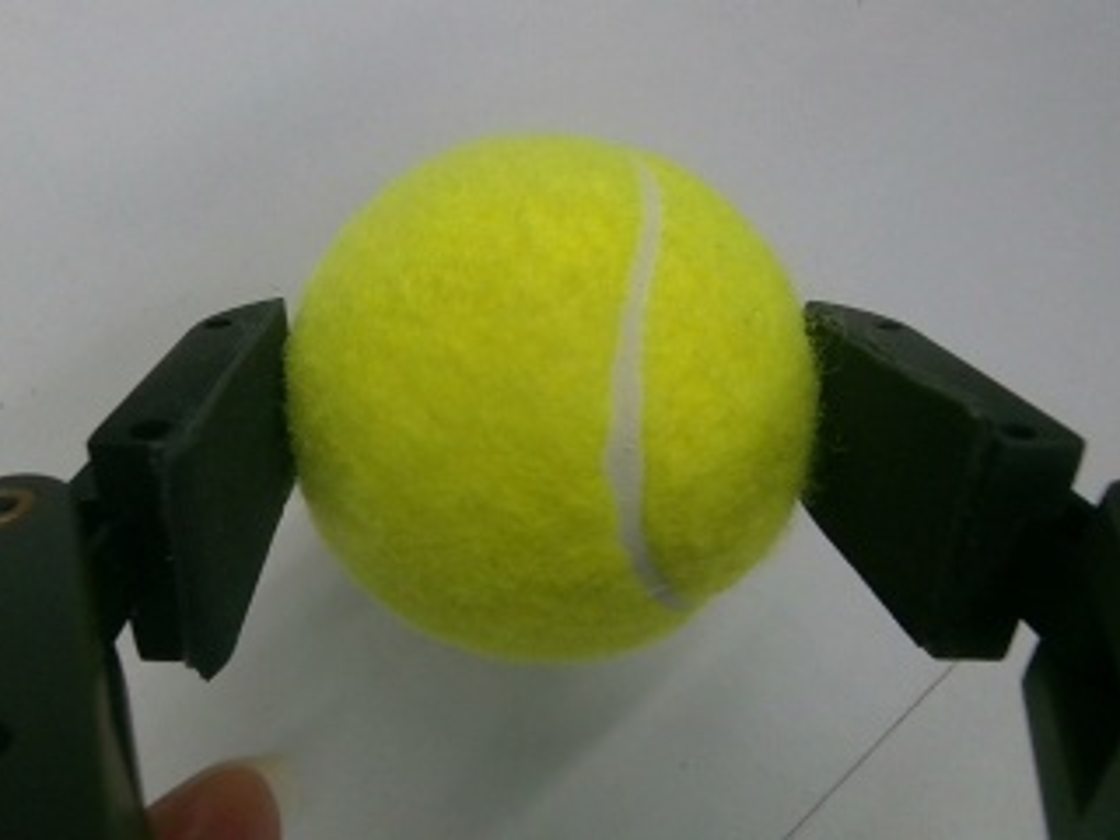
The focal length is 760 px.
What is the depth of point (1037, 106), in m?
0.206
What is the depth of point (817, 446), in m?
0.103
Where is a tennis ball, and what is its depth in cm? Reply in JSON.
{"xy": [551, 383], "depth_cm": 8.3}
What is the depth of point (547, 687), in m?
0.143
